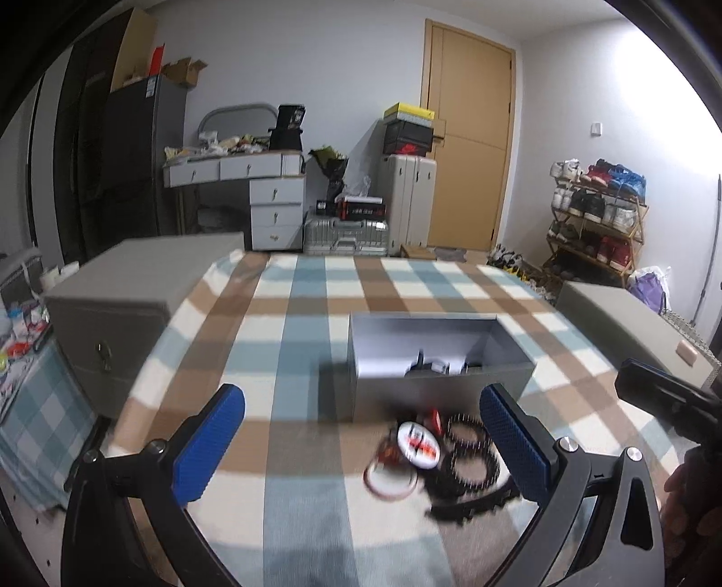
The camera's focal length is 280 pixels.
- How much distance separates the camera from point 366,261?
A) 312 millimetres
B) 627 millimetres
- B)
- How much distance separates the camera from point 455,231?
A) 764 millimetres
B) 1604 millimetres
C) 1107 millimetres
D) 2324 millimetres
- D)
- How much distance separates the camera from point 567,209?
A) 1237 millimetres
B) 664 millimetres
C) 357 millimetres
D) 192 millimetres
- A)
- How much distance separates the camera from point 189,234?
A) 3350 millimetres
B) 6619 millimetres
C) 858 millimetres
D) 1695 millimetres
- D)
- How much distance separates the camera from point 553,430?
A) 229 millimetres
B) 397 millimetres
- A)
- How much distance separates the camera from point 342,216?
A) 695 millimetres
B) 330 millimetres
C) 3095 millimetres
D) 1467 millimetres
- D)
